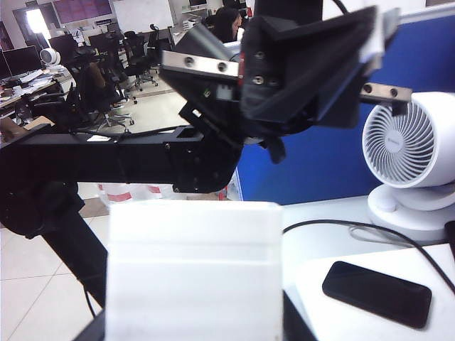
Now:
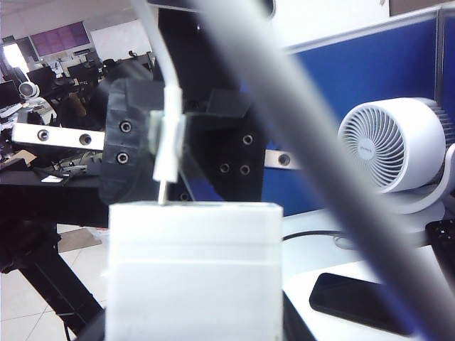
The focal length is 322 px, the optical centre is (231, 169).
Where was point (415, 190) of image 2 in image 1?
[438, 187]
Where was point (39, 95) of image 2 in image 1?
[60, 63]
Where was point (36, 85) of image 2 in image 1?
[57, 52]
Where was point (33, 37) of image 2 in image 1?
[56, 3]
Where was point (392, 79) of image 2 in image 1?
[427, 72]
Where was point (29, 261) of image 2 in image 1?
[58, 222]
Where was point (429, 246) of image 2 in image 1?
[447, 245]
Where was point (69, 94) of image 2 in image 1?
[89, 63]
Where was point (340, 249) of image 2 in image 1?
[355, 239]
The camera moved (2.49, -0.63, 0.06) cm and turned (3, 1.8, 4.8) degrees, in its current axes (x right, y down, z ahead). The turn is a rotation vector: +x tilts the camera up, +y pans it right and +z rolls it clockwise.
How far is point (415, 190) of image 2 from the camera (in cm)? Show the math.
Match in image 1: (438, 187)
Lens distortion: small
Corrected for the turn = (438, 187) rotated by (-3, -1.8, -4.8) degrees = (426, 187)
Parallax in x = 426 - 415 = 11 px
Pixels from centre = 426 - 231 = 195 px
Depth = (focal length × move right - pixels from centre × move ahead) / parallax = (322 × 2.49 - 195 × 0.06) / 11 = (801.78 - 11.7) / 11 = 790.08 / 11 = 71.8 cm
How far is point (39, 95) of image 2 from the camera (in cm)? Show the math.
Match in image 1: (60, 63)
Lens distortion: small
Corrected for the turn = (60, 63) rotated by (-3, -1.8, -4.8) degrees = (42, 95)
Parallax in x = 42 - 39 = 3 px, too small to triangulate
Estimated depth ≈ 406.6 cm
